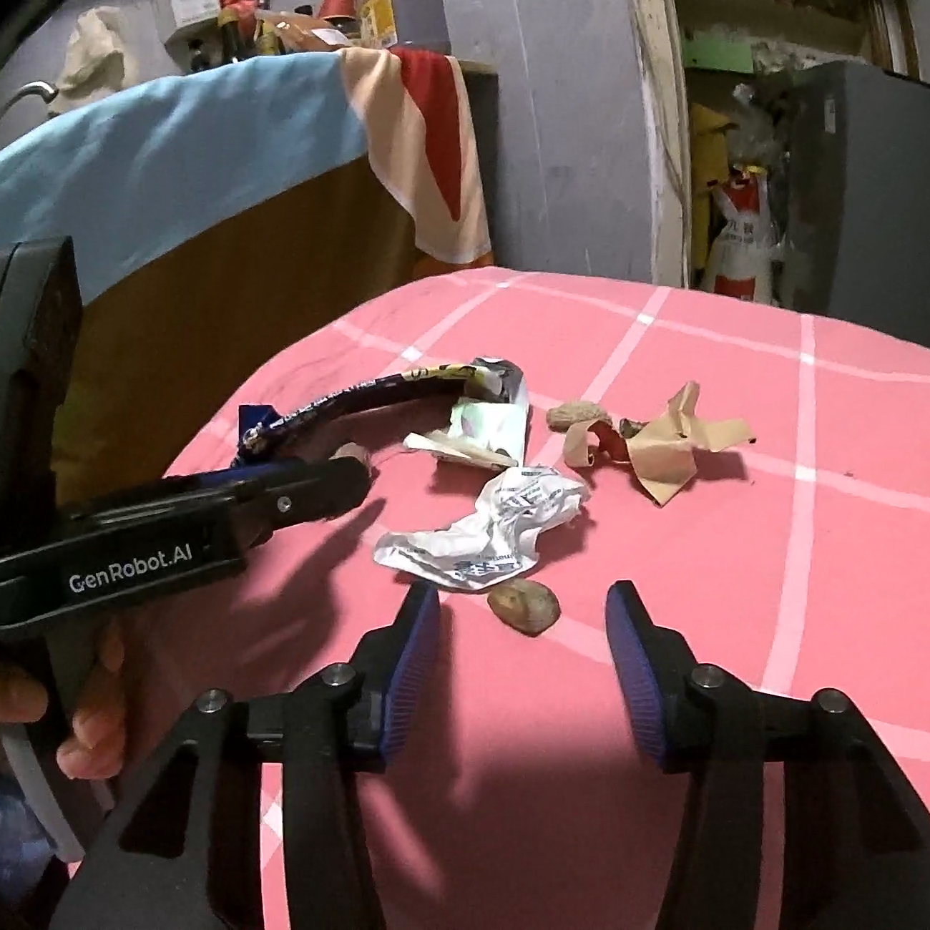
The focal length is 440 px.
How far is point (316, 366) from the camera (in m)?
0.234
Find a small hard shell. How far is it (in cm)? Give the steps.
Location: (526, 605)
Edges: (503, 582), (548, 627)
Span in pixels = √((548 - 503)² + (627 - 582)²) = 64 px
Actual span ≈ 1.9 cm
Depth = focal length × actual span / span in pixels = 440 × 1.9 / 64 = 13.1 cm
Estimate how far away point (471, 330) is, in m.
0.258
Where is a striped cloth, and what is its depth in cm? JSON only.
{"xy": [864, 554], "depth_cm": 12.0}
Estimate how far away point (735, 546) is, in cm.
13.6
